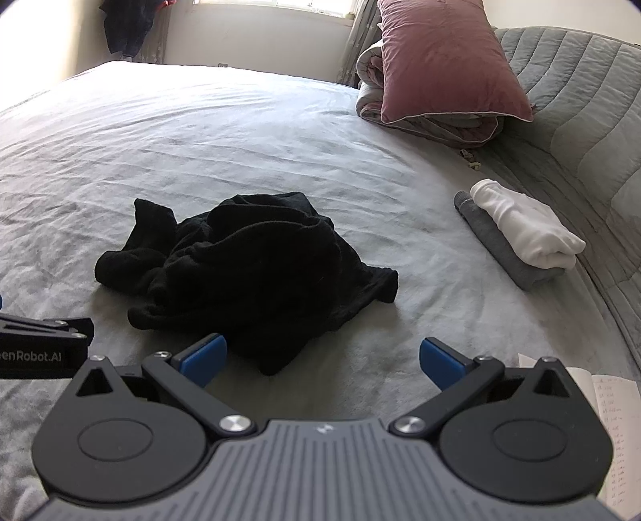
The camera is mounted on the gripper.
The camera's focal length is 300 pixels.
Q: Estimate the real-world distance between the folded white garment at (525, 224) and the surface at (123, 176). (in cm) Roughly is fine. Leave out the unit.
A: 58
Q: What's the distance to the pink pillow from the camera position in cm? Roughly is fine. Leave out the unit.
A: 57
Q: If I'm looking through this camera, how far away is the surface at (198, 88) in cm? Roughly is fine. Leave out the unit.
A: 79
